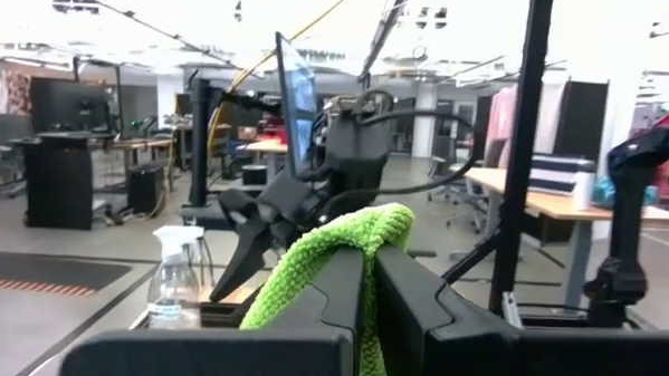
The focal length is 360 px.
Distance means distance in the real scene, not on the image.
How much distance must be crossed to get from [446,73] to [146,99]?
13.754 ft

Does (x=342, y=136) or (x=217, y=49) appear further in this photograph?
(x=217, y=49)

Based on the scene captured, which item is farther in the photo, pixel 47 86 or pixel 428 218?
pixel 428 218

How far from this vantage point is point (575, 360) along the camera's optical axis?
0.035 metres

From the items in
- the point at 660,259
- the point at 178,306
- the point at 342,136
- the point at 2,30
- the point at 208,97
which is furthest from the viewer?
the point at 2,30

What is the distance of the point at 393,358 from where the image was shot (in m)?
0.078

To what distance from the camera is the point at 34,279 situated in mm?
2586

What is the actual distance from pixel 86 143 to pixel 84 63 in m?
1.732

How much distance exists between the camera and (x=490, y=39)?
488.8 centimetres

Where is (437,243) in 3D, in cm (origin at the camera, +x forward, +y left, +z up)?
(373.5, -106.0, -57.7)

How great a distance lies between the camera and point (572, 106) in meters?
3.547

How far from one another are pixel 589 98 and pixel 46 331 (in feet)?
15.644

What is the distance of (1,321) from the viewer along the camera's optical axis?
2089 mm

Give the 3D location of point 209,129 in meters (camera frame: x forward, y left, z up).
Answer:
(1.125, 0.390, 0.181)

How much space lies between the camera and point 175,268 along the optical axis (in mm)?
595

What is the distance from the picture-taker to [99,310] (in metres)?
2.249

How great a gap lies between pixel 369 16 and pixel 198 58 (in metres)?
2.440

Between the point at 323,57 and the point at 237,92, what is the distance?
4166 mm

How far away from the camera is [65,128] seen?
3.674 meters

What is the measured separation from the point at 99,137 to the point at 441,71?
435.9 cm

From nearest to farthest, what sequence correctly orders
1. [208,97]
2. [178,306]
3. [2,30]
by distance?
[178,306]
[208,97]
[2,30]

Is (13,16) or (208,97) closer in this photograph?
(208,97)

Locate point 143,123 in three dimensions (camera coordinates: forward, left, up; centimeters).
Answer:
(481.6, 255.6, 86.6)
